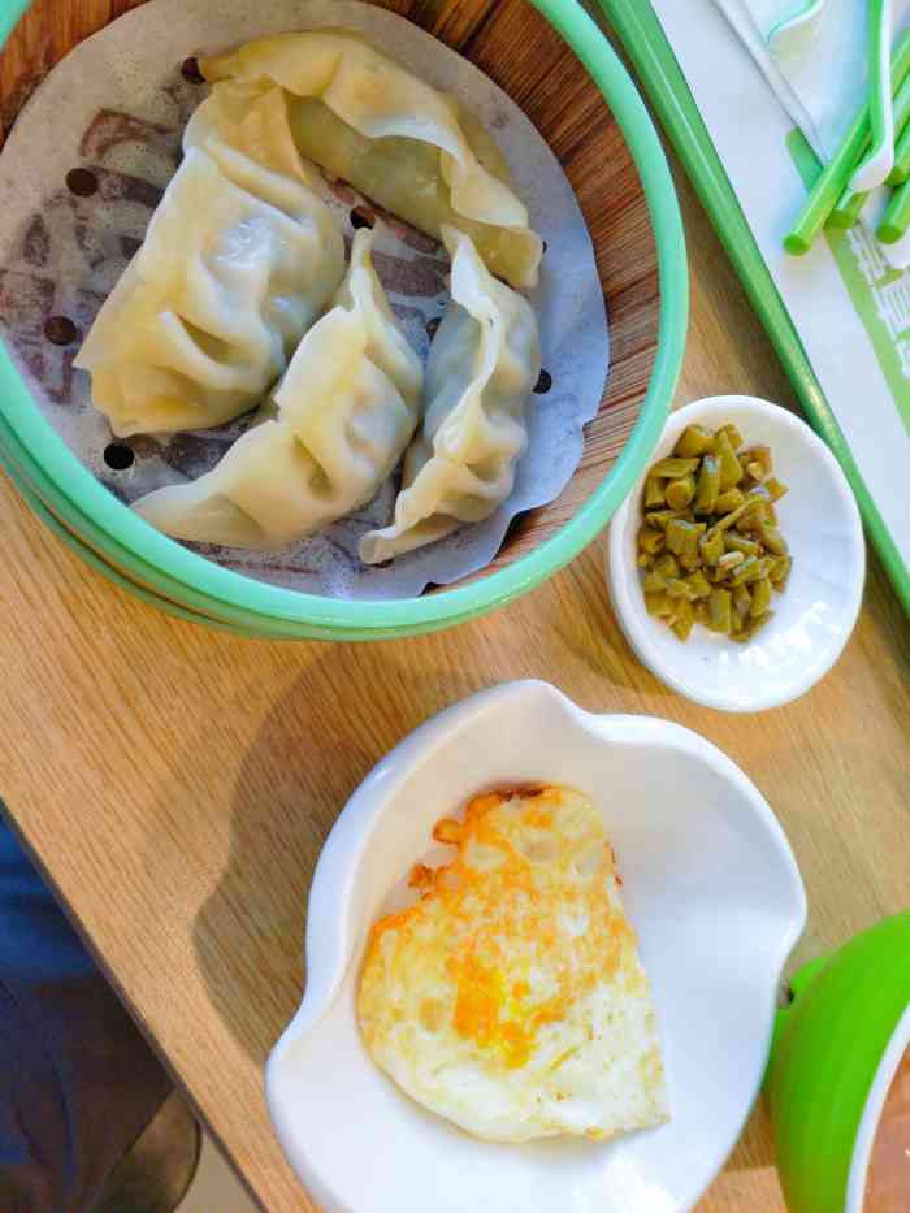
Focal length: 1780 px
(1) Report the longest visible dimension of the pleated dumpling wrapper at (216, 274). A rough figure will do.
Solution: Best guess, 90 mm.
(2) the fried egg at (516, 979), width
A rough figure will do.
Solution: Probably around 71 mm.
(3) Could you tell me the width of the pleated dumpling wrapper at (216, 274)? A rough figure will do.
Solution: It's about 46 mm across.
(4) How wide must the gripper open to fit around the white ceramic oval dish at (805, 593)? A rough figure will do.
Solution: Just about 70 mm.
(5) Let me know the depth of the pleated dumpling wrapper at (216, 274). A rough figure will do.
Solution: The pleated dumpling wrapper at (216, 274) sits about 444 mm away.
